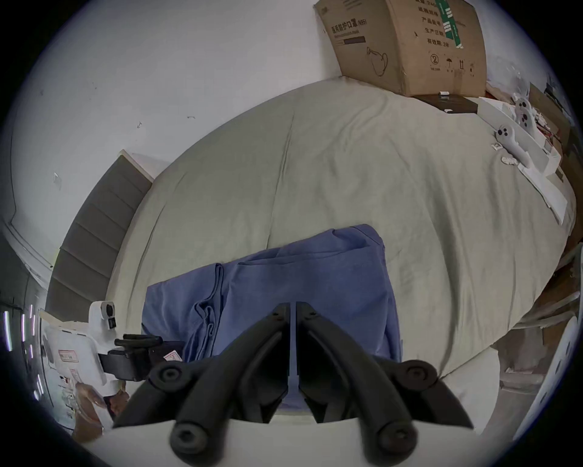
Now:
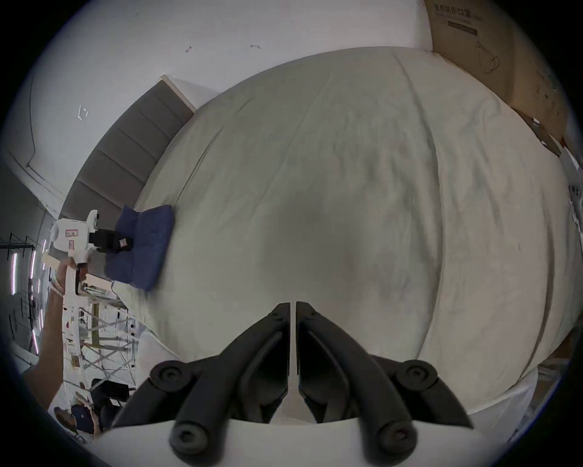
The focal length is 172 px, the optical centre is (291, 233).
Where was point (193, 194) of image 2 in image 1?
[149, 257]
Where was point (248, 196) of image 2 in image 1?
[175, 255]
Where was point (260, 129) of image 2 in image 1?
[186, 203]
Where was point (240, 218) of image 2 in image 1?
[171, 270]
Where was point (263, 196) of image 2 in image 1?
[181, 253]
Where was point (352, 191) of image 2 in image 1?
[220, 240]
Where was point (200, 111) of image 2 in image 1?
[156, 180]
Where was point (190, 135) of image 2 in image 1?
[148, 207]
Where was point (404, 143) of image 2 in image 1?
[258, 193]
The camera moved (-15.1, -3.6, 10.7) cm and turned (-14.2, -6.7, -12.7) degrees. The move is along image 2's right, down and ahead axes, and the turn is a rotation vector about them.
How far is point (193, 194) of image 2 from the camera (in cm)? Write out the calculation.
In image 1: (149, 257)
Lens distortion: too large to triangulate
Depth ≈ 31.8 cm
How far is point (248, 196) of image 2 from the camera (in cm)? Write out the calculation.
In image 1: (175, 255)
Lens distortion: too large to triangulate
Depth ≈ 24.3 cm
